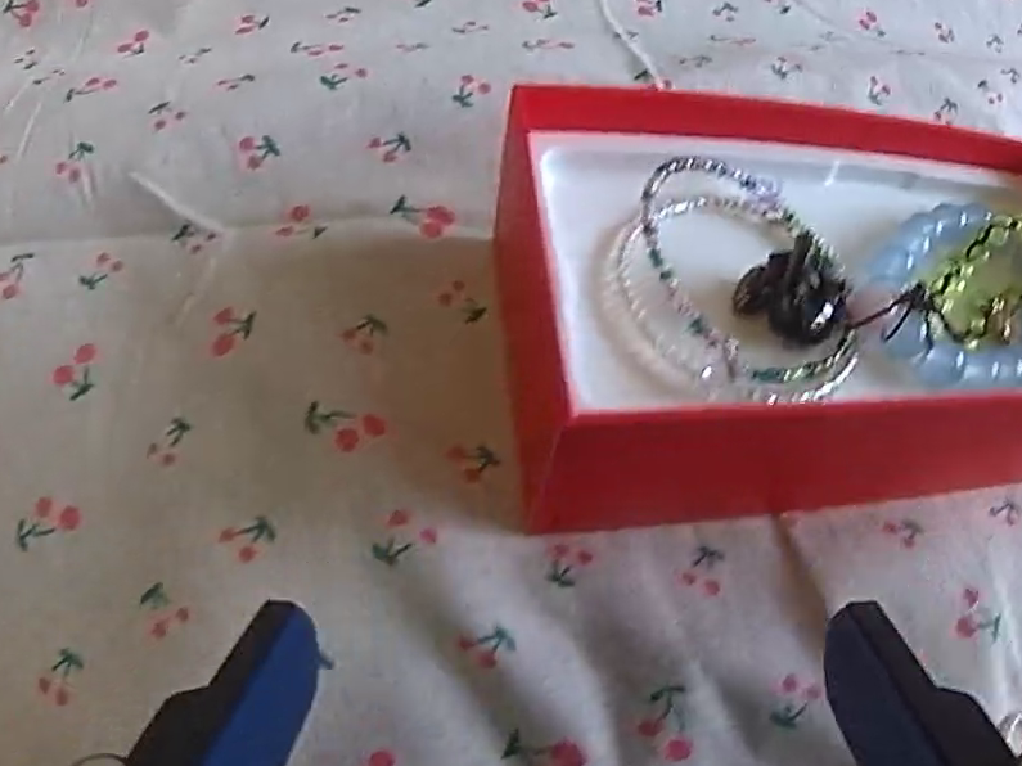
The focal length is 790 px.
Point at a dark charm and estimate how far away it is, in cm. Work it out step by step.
Position in the image: (802, 298)
Opposite edges: (766, 261), (823, 341)
Size in the image = sqrt((823 - 766)^2 + (341 - 261)^2) = 98 px
Real size ≈ 2.2 cm
Depth = focal length * real size / size in the image = 790 * 2.2 / 98 = 17.7 cm
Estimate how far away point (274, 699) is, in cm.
9.5
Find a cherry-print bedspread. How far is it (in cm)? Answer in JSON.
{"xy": [59, 316], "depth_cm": 18.5}
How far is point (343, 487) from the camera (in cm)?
17.3
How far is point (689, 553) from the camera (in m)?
0.187
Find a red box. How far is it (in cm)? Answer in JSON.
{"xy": [696, 462], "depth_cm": 15.9}
